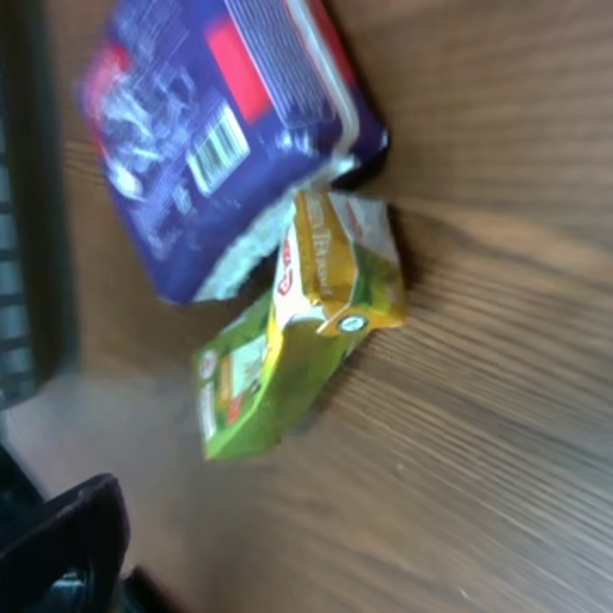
<question>Relative to my fingertips, how far to the side is the green-and-yellow cardboard drink carton at pixel x=271, y=360 (millimetres)?</question>
<answer>41 to the left</answer>
<question>After going 50 millimetres forward, am I still short of the green-and-yellow cardboard drink carton at pixel x=271, y=360? Yes or no?</question>
<answer>Yes</answer>
